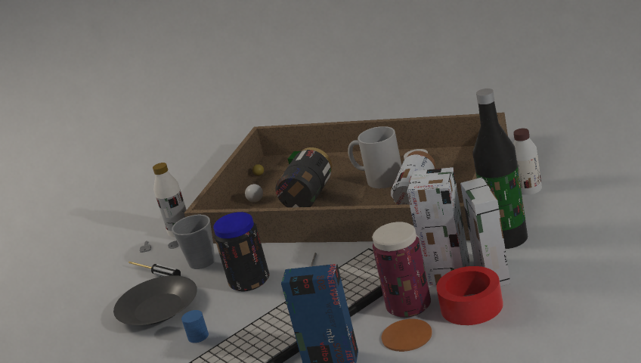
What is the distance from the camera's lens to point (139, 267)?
7.250ft

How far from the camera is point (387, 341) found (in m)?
1.793

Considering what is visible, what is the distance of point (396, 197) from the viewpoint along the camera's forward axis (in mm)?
2144

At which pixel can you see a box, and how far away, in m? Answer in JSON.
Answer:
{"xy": [320, 314], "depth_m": 1.717}

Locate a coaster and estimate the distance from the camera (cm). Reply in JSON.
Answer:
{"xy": [407, 335], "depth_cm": 179.6}

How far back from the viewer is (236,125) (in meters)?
2.766

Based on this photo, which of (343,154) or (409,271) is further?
(343,154)

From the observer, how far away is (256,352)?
5.976ft

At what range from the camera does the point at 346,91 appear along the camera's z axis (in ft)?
9.243

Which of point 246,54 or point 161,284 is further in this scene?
point 246,54

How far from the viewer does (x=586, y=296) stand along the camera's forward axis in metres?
1.793

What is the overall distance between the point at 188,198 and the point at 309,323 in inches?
31.38

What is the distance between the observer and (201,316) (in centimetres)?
190.8

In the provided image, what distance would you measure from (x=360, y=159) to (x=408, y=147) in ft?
0.370

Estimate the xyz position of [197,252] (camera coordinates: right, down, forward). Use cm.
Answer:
(-24.4, 14.2, 212.8)

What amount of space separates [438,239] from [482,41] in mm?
1186

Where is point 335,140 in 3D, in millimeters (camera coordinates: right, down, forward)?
(34, -95, 2476)

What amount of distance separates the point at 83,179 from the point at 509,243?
117.8 cm
